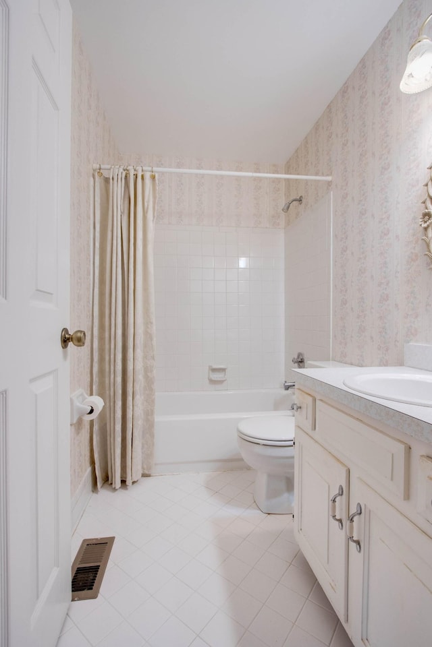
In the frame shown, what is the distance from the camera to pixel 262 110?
6.72 ft

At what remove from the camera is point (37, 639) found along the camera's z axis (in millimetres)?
722

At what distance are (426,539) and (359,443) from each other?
0.77 feet

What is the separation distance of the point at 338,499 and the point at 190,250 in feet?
7.35

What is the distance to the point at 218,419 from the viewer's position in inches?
79.7

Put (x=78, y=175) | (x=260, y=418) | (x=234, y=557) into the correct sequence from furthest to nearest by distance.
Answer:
1. (x=260, y=418)
2. (x=78, y=175)
3. (x=234, y=557)

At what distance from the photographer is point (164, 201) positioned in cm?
268

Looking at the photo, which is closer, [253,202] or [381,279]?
[381,279]

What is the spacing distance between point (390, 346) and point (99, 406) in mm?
1379

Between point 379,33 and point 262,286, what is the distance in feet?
5.74

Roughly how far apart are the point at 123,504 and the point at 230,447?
721 millimetres

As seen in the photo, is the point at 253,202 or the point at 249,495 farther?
the point at 253,202

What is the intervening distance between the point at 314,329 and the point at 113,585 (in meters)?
1.80

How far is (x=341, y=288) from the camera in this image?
1.86m

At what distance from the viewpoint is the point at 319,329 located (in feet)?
7.05

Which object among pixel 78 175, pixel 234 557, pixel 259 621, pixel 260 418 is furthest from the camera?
pixel 260 418

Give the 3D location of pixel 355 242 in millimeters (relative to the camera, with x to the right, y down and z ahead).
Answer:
(771, -446, 1697)

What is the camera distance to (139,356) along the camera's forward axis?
1.89 m

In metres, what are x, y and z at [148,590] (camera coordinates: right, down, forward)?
(-0.25, 0.98, 1.13)

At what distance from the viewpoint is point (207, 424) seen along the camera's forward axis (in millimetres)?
2016

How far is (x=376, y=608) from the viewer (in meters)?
0.71

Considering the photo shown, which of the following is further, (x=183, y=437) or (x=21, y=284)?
(x=183, y=437)

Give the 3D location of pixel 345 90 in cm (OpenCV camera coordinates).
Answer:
(75, -135, 178)
